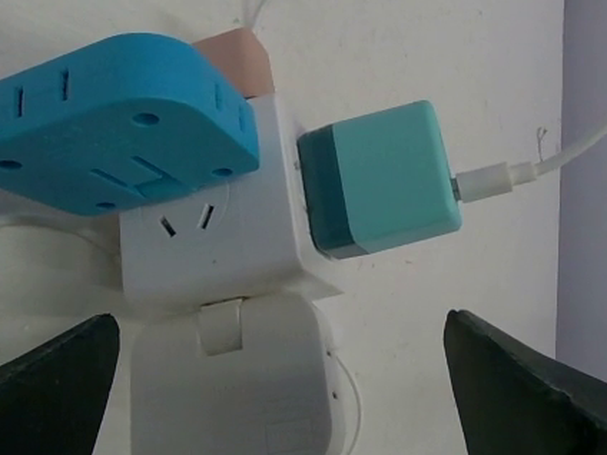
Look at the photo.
If the camera image were flipped horizontally, on which side of the teal USB plug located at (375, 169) would the blue block located at (126, 122) appear, left or right? Right
With the camera turned upside down around its lens axis, which side of the white socket block located at (235, 239) would the teal USB plug be on, right or left? Left
Which side of the blue block located at (126, 122) needs a block so the white socket block located at (235, 239) can't slide sideways into it, right or left, from the camera's view? Right
